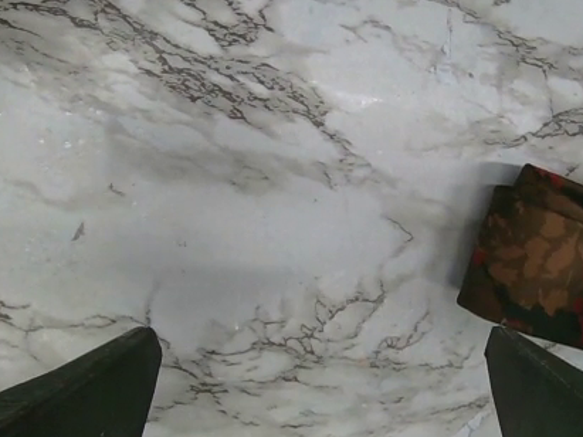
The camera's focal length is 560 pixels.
> I need to know which is nearer the camera, pixel column 461, row 397 or pixel column 126, row 244. Tell me briefly.
The nearer one is pixel column 126, row 244.
> Compare the depth of pixel column 382, row 355 and pixel column 109, row 405; which is closer to the camera? Tell me briefly.
Looks like pixel column 109, row 405.
> depth of pixel column 396, row 234
Report lengths in cm. Tell me briefly.
Pixel column 396, row 234 sits about 23.0 centimeters away.
> Range to pixel column 450, row 74? Report lengths in cm. Tell me briefly.
22.3 centimeters, roughly.
> Distance of pixel column 95, row 328 from the lens? Report lengths in cm. Tell me briefly.
Depth: 20.8 centimeters.
> How far do you reckon pixel column 450, row 74 is from pixel column 95, row 328? Report lengths in cm. Tell me briefly.
Around 16.7 centimeters.
